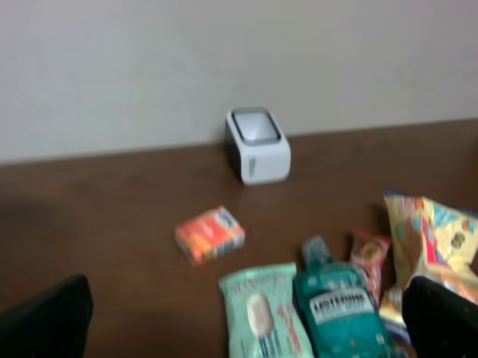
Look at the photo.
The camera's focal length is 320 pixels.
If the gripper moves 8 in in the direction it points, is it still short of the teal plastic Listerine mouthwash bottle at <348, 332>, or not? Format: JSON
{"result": false}
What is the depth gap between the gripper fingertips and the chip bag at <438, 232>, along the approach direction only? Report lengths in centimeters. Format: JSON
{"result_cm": 26.6}
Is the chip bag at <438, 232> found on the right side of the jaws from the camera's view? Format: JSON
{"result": true}
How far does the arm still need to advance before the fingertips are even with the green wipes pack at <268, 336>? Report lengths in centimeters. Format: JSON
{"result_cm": 12.3}
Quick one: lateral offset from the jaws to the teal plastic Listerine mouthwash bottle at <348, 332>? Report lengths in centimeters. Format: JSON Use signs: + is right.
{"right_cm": 9.4}
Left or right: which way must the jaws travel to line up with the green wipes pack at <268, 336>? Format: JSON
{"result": "right"}
